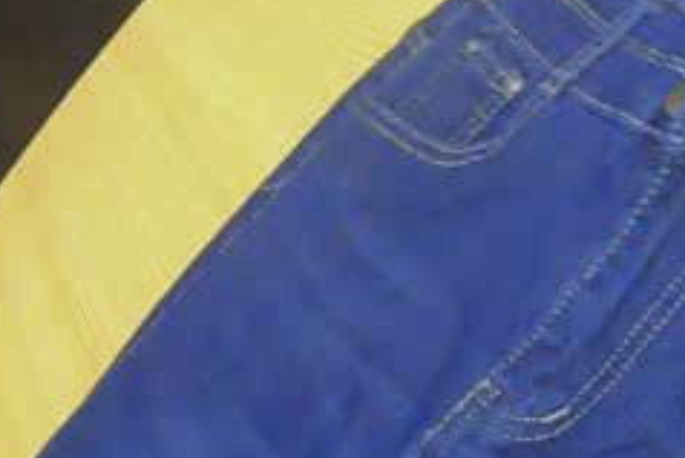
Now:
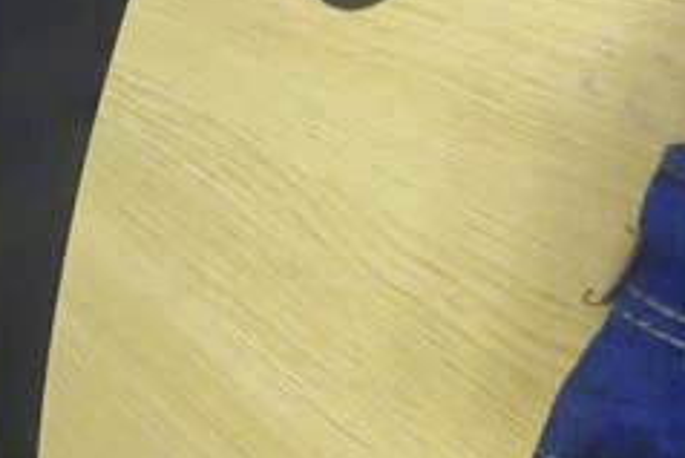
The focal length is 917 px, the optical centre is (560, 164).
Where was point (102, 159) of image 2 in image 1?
out of view
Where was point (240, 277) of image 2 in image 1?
[220, 30]
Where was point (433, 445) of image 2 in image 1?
[272, 107]
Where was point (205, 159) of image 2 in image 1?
out of view
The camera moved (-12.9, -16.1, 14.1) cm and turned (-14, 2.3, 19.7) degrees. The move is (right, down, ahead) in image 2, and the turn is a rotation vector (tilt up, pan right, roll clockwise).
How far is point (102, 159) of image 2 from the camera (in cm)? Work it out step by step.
Same point in image 1: out of view, so can't triangulate
Estimated depth ≈ 34.2 cm
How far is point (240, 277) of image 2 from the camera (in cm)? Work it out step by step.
Same point in image 1: (220, 30)
Lens distortion: too large to triangulate
Estimated depth ≈ 28.7 cm
